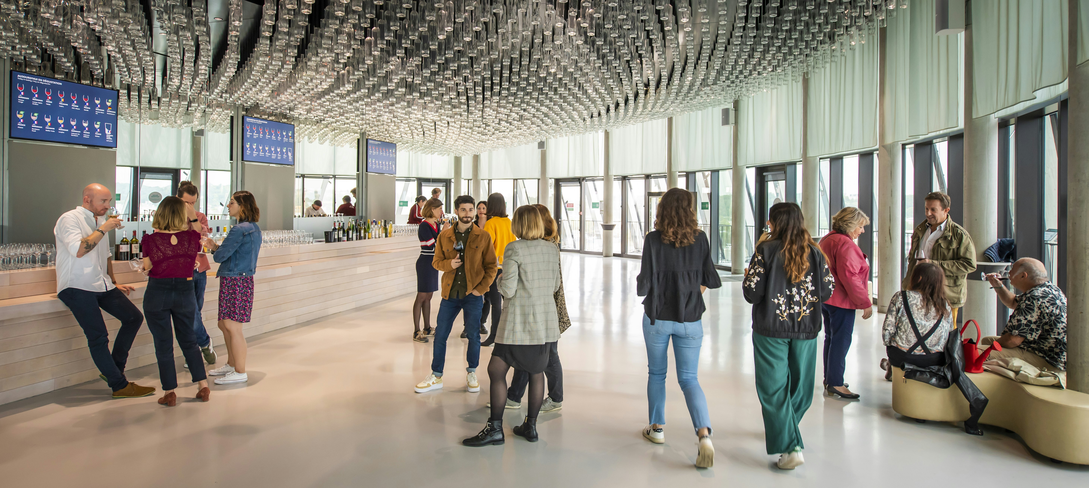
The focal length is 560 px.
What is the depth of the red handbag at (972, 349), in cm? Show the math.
Edge pixels: (967, 320), (998, 351)
True span ≈ 29.4 cm
Span in the image = √((998 − 967)² + (351 − 320)²) = 44 px
Depth = focal length × true span / span in the image = 560 × 29.4 / 44 = 374.2 cm
